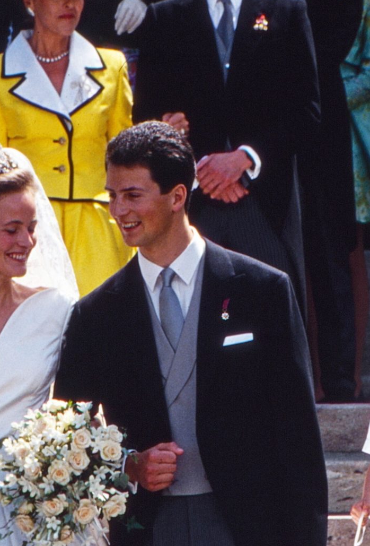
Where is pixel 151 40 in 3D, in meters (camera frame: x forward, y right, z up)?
(14.35, -0.11, 0.78)

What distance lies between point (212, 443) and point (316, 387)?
23.0 feet

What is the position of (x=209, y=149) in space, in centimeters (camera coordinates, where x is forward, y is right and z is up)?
(1446, 8, 42)

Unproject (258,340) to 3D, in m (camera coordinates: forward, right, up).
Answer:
(10.50, 0.18, -0.17)

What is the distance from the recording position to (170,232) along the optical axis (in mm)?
10590

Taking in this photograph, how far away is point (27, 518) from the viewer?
10342 mm

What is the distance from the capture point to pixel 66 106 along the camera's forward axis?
13710 millimetres

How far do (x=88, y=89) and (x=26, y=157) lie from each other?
3.79 feet

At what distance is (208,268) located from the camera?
34.8ft

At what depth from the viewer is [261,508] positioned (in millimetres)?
10373

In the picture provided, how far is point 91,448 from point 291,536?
1.90ft

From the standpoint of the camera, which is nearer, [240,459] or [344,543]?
[240,459]

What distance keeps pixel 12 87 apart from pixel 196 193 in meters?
0.96

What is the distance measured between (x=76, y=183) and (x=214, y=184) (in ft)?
1.80

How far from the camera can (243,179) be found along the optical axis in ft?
46.3

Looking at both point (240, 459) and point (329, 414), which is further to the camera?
point (329, 414)

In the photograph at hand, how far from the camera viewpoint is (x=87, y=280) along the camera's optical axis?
534 inches

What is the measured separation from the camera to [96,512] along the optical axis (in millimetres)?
10139

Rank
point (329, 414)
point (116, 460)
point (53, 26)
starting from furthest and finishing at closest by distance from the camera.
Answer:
point (329, 414)
point (53, 26)
point (116, 460)

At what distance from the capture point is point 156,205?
10435 millimetres

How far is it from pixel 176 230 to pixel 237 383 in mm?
444

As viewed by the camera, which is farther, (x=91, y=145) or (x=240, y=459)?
(x=91, y=145)

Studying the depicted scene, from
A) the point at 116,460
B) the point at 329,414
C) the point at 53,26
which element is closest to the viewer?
the point at 116,460
